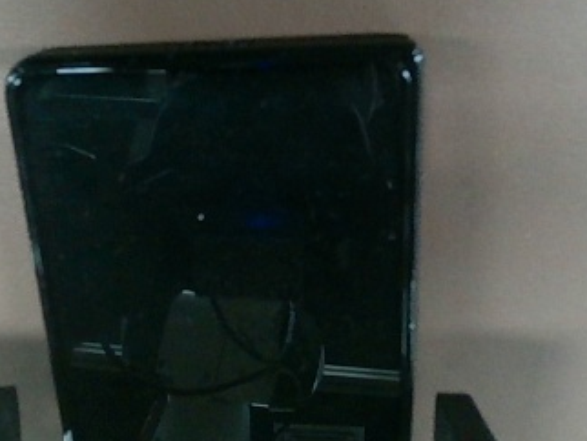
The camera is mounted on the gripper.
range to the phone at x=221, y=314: 5.2 in.
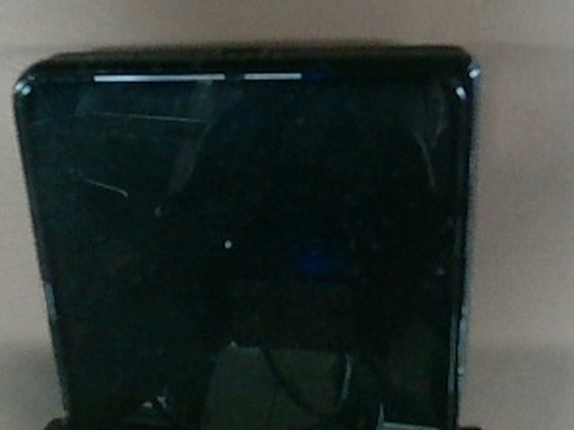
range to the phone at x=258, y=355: 5.1 in.
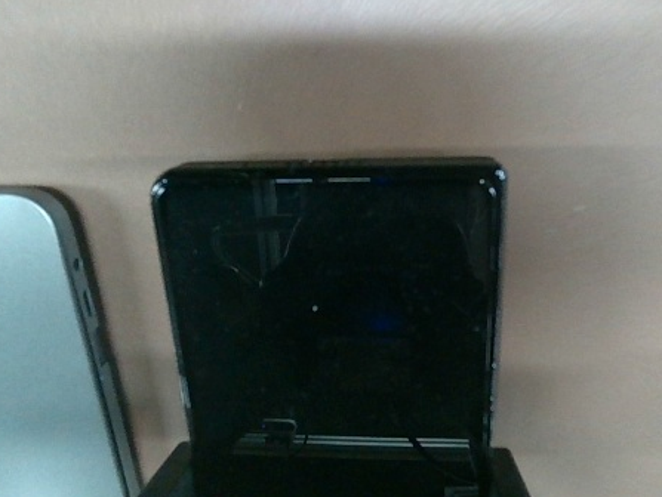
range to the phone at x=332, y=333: 4.8 in.
